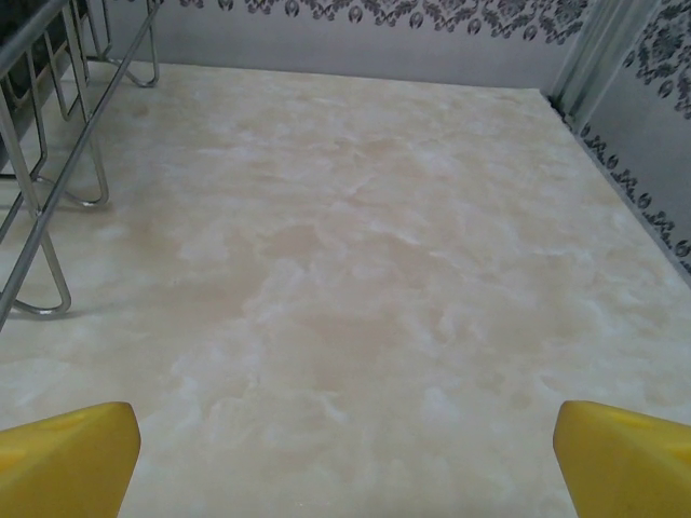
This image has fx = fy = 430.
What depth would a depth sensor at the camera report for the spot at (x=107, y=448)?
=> Around 79 millimetres
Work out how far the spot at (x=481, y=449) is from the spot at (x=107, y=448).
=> Around 158 millimetres
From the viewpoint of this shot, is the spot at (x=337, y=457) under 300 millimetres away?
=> Yes
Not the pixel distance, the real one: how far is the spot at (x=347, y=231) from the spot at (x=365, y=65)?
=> Around 251 millimetres
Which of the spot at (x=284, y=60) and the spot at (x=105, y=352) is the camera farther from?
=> The spot at (x=284, y=60)
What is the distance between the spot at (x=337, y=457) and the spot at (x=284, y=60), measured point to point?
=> Around 382 millimetres
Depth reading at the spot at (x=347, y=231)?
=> Around 267 millimetres
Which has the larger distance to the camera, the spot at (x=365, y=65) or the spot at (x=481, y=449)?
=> The spot at (x=365, y=65)
